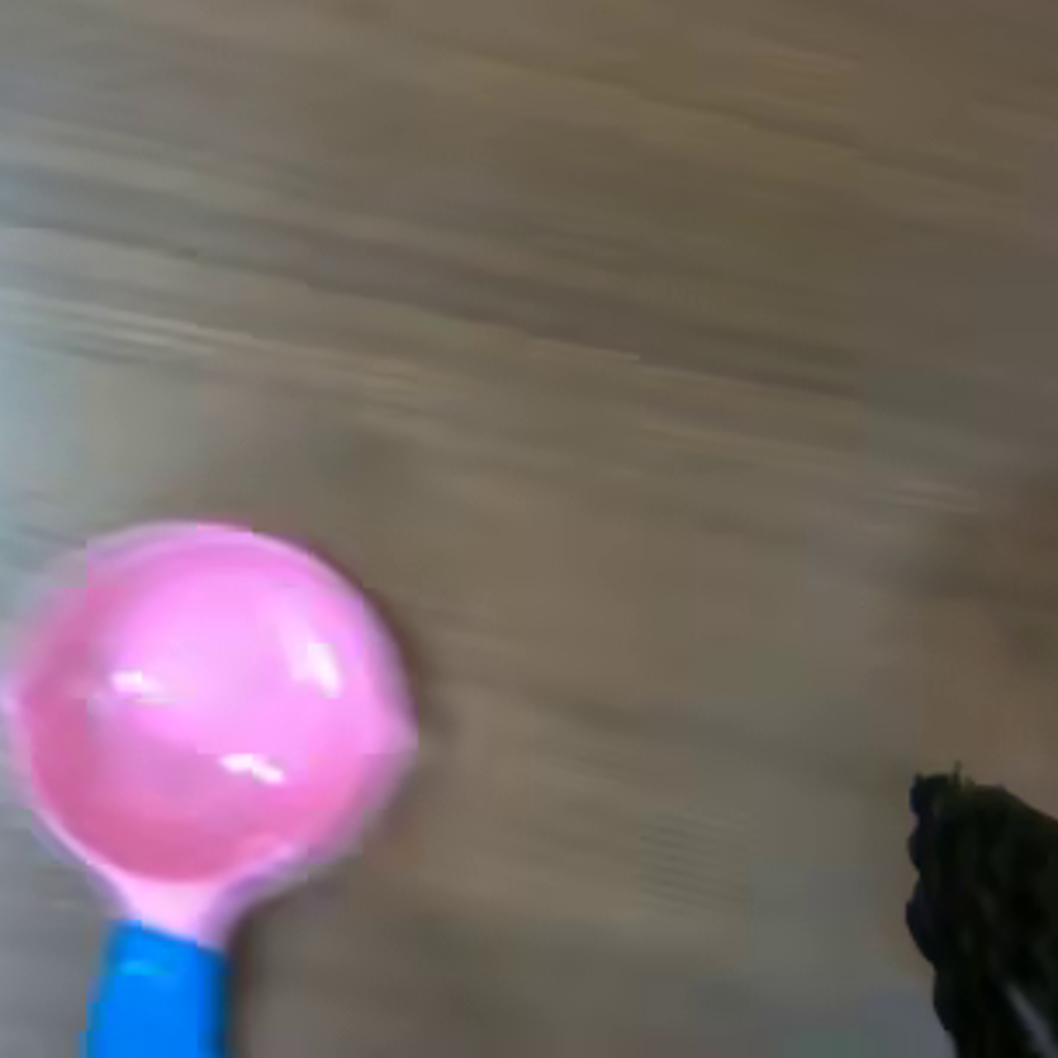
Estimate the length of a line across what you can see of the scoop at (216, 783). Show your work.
Actual size ≈ 8.3 cm
Edges: (46, 824), (416, 735)
Size in the image = √((416 − 46)² + (824 − 735)²) = 381 px
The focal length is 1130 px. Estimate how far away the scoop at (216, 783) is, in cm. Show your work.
Depth = focal length × actual size / size in the image = 1130 × 8.3 / 381 = 24.6 cm
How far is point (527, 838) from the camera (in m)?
0.26
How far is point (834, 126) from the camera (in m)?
0.30
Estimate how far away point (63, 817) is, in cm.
22.1
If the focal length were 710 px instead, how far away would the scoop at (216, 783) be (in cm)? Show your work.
Depth = focal length × actual size / size in the image = 710 × 8.3 / 381 = 15.5 cm
